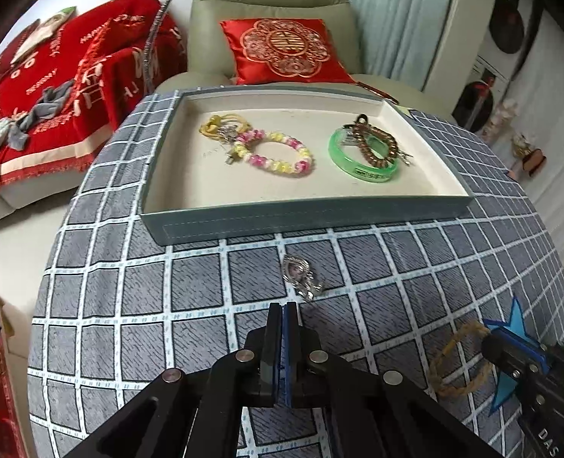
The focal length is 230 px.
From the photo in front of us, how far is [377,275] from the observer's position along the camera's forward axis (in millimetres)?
154

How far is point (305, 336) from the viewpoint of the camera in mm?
85

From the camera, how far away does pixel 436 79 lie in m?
0.75

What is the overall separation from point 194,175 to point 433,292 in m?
0.22

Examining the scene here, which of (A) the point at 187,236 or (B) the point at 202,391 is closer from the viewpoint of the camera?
(B) the point at 202,391

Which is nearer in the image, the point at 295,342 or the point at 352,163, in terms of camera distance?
the point at 295,342

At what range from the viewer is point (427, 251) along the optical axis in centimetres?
17.3

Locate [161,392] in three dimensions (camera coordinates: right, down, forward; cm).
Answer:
(-3.6, 4.7, 5.0)

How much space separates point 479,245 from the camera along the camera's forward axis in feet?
0.61

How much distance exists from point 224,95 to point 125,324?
0.27 m

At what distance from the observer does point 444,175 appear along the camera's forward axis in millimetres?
218

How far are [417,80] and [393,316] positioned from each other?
1.11 meters

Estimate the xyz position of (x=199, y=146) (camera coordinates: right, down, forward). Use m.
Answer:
(-0.084, -0.085, 0.220)

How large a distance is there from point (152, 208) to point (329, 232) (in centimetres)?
12.9

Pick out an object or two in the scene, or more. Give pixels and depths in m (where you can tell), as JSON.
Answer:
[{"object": "silver pendant", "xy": [301, 275], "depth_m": 0.149}, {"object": "grey-blue tray", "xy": [309, 216], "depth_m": 0.157}, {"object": "pink-and-yellow bead bracelet", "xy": [278, 152]}, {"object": "braided brown bracelet", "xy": [453, 365]}, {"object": "green bangle", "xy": [362, 167]}, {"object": "brown spiral tie", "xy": [373, 144]}]

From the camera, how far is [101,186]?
0.18 meters

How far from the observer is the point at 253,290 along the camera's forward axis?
141 mm

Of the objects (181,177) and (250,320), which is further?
(181,177)
